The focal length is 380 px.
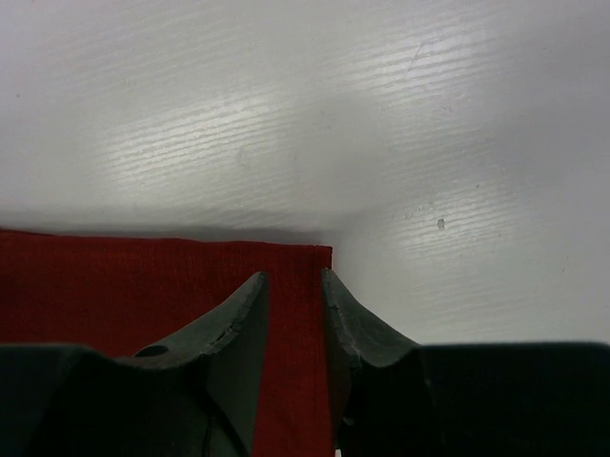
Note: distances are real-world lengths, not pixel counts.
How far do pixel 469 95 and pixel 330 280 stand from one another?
0.379 feet

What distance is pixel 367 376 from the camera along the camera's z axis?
0.139 ft

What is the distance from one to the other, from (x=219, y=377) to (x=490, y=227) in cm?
17.0

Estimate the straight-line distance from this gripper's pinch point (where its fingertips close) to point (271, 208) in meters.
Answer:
0.06

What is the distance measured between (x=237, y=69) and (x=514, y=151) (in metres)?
0.14

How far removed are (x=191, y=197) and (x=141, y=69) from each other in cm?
6.8

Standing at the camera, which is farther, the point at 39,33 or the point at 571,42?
the point at 39,33

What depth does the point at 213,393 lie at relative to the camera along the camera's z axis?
0.213 feet

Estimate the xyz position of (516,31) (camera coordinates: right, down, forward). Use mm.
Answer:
(94, -89, 167)

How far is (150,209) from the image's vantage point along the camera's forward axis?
210 millimetres

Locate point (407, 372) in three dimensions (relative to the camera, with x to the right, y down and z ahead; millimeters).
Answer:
(10, 14, 36)

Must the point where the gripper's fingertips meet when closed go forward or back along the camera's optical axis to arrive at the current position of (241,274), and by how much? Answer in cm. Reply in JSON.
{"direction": "forward", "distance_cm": 5.8}

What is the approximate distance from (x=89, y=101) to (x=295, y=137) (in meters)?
0.11

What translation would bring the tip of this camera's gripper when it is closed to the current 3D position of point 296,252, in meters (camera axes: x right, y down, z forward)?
(0.000, -0.008, 0.049)

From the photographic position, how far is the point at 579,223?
0.19m

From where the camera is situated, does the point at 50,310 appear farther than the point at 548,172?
Yes

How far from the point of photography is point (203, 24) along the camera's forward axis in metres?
0.18

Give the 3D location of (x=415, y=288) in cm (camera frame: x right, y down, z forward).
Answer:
(6.0, 3.1, 20.9)

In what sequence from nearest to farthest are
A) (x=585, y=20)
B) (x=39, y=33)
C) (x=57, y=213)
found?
(x=585, y=20)
(x=39, y=33)
(x=57, y=213)

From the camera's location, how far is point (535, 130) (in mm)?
178

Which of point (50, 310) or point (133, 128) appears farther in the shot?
point (50, 310)

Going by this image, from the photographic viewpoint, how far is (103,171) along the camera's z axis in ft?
0.67

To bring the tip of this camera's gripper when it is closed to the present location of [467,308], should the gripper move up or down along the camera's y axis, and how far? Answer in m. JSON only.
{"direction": "down", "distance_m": 0.024}

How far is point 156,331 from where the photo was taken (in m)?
0.23

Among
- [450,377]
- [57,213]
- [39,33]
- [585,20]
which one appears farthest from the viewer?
[57,213]

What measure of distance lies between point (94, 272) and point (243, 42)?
0.501 feet

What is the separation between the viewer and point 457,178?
189mm
